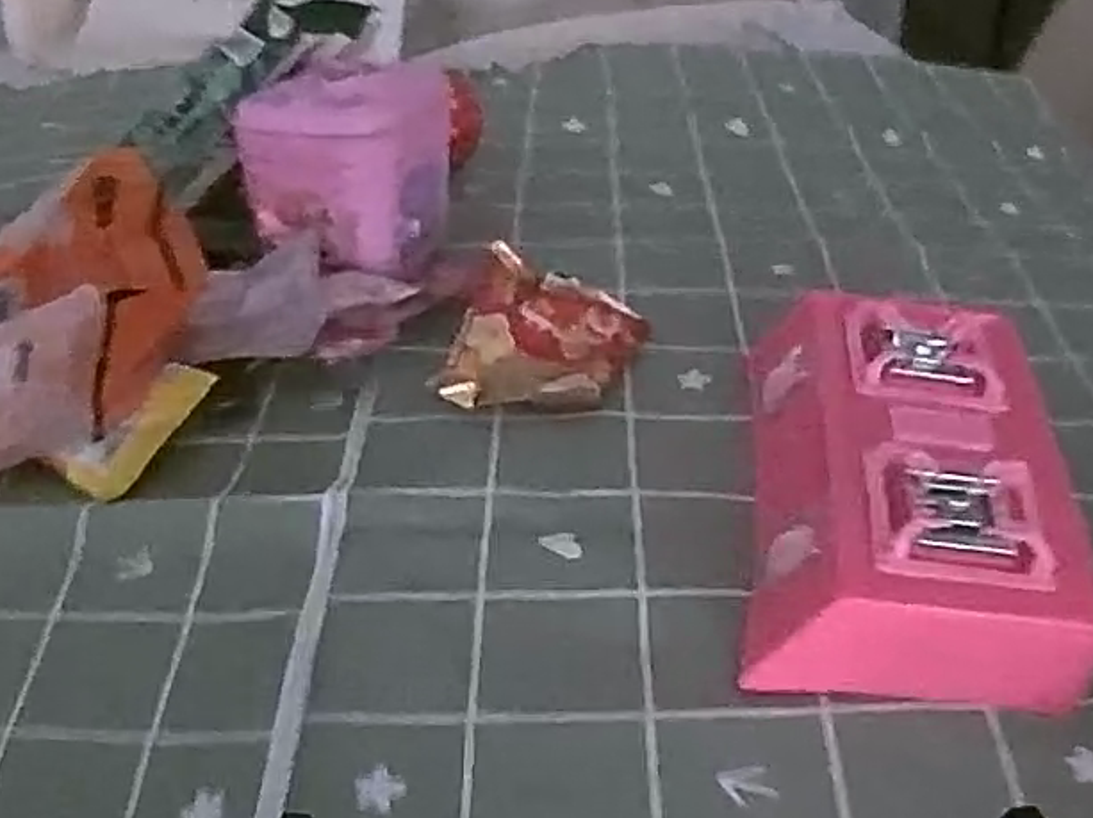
**In the wrist camera image, which vertical direction is the pink box at pixel 917,496 from the pink tub at pixel 346,166? Reply with down or up. Return JSON.**
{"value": "down"}

**With the red crumpled wrapper as the goal, is the required motion of the pink box at pixel 917,496 to the left or to the right in the image? Return JSON.**
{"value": "left"}

**If the red crumpled wrapper were picked up and set down at the pink tub at pixel 346,166, which way would it have moved across the image: left or right? Return JSON.**
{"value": "left"}

**Is the red crumpled wrapper too wide for the fingers, given they open to 20 cm? Return JSON.**
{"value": false}

